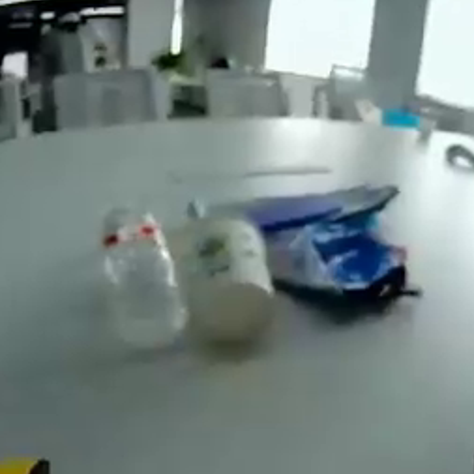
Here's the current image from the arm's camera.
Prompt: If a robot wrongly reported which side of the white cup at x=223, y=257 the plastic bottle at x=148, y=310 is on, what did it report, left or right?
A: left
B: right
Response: B: right

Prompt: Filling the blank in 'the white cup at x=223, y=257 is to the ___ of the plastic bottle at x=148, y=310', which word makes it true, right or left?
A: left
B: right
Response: B: right

